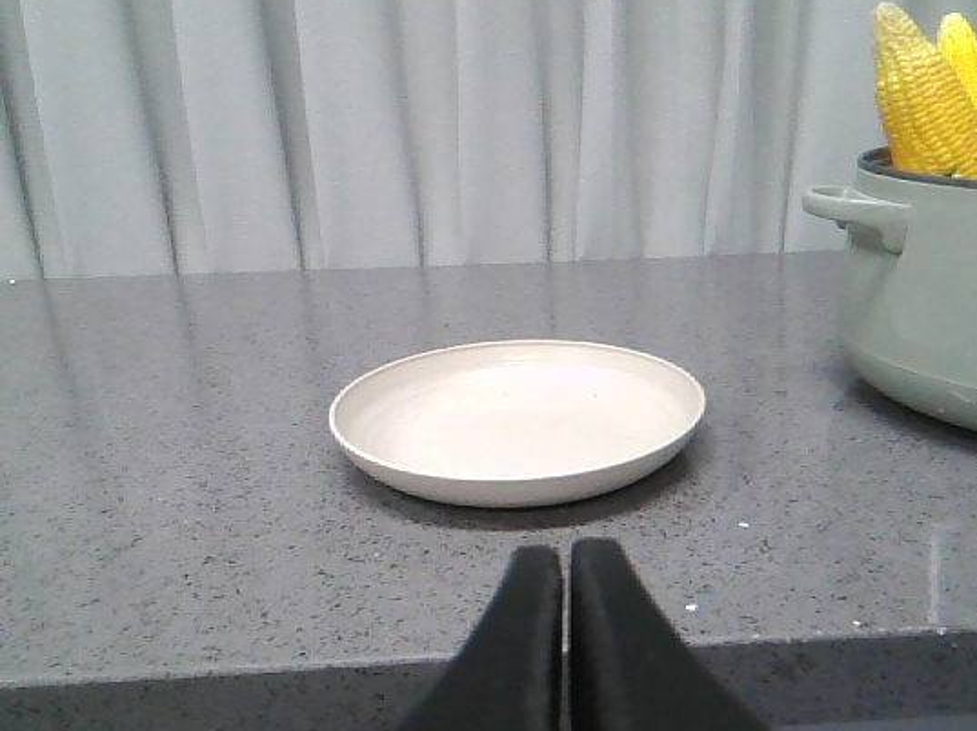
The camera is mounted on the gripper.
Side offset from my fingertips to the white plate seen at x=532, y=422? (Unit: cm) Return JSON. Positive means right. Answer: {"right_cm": -1.0}
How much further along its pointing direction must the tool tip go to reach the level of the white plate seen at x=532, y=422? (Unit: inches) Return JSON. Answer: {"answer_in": 14.0}
